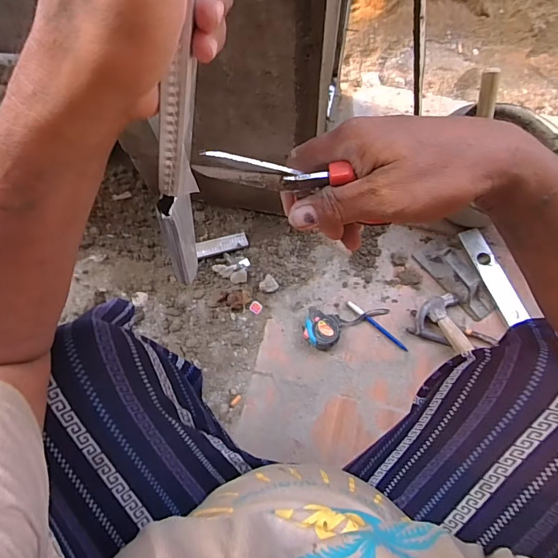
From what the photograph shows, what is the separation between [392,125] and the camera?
247 millimetres

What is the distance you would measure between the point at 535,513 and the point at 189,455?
12.55 inches

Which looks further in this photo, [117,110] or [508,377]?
[508,377]

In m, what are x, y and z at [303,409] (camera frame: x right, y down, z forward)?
(0.048, 0.251, 0.792)

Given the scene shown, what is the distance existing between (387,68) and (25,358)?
1128 mm

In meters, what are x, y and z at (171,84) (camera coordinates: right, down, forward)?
(-0.055, -0.099, 0.209)

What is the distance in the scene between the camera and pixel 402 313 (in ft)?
2.794

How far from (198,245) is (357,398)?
0.441 meters

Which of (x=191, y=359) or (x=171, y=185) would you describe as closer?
(x=171, y=185)

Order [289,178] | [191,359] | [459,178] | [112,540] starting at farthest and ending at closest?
1. [191,359]
2. [112,540]
3. [289,178]
4. [459,178]

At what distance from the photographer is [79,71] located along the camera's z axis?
0.555ft

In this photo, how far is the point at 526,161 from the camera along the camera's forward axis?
23.6 centimetres

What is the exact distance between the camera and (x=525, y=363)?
38.0 centimetres

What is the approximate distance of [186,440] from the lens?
1.366 feet

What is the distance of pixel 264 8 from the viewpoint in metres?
0.452

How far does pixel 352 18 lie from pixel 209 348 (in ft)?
3.277

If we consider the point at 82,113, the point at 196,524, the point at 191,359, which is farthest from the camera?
the point at 191,359

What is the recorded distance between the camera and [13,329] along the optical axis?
282 mm

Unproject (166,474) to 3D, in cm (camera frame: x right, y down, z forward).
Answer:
(-10.9, 18.9, 39.8)

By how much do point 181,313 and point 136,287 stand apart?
0.338 feet

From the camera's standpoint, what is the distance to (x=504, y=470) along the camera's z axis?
36.2 cm

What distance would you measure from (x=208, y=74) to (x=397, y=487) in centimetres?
55.0

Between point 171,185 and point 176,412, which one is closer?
point 171,185
